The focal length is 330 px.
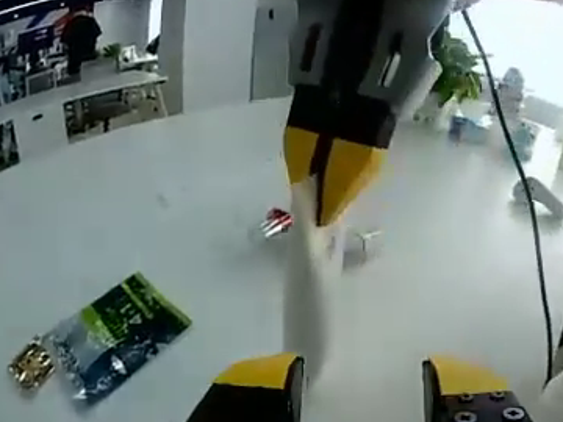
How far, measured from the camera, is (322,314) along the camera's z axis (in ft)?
0.643

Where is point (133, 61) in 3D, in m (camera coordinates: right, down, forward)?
(-2.320, -2.121, 4.209)

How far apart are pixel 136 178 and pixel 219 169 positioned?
17.9 centimetres

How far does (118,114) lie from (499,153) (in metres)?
3.272

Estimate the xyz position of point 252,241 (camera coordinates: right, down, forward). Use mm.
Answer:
(-40, 41, 452)

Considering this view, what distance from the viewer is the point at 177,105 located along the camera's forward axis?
107.28 inches

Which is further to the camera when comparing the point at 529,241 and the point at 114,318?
the point at 529,241

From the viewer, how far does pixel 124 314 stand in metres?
0.331

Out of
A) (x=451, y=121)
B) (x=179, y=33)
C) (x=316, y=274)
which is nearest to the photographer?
(x=316, y=274)

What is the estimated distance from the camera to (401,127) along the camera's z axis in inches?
37.94

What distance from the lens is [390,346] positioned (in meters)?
0.291

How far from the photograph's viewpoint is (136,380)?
262 mm

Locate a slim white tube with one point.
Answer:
(305, 299)

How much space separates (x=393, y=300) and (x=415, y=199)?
0.266 m

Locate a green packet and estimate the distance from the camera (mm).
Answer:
(119, 322), 321 mm

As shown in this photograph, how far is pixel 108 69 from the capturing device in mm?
2942

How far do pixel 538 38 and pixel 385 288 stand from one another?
2221mm

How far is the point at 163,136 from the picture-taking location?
868mm

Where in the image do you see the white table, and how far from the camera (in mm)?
(91, 208), 537 mm

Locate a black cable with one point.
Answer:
[532,214]

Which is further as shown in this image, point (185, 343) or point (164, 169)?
point (164, 169)
